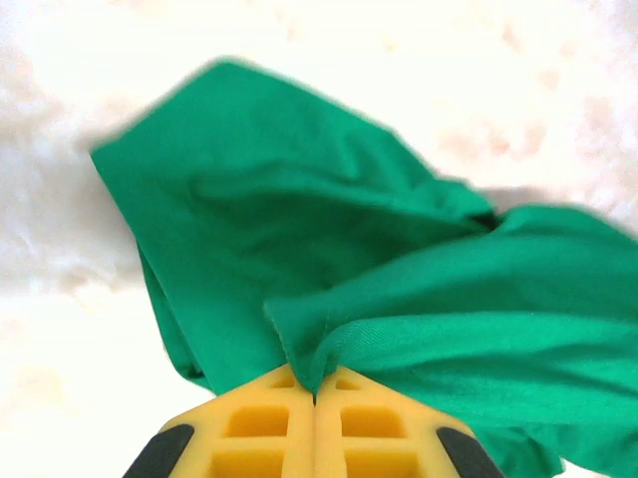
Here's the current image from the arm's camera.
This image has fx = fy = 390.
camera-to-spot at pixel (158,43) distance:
26.8 cm
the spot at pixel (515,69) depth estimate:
39.8 cm
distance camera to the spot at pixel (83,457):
20.0 cm
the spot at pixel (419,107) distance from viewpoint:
33.9 cm
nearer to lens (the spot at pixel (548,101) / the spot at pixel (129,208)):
the spot at pixel (129,208)
